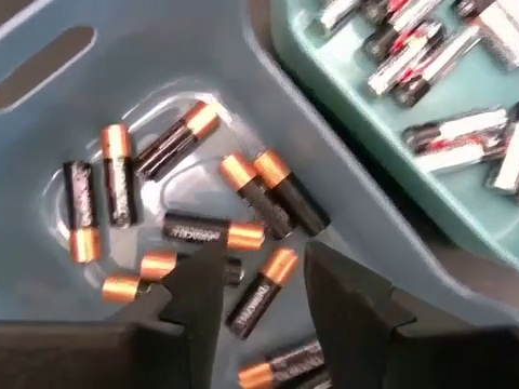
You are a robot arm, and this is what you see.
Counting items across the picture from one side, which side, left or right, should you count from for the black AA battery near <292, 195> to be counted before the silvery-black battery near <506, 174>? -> Left.
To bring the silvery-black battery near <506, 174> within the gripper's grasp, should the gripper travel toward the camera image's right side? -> Yes.
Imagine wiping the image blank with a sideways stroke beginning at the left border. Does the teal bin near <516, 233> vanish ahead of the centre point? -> No.
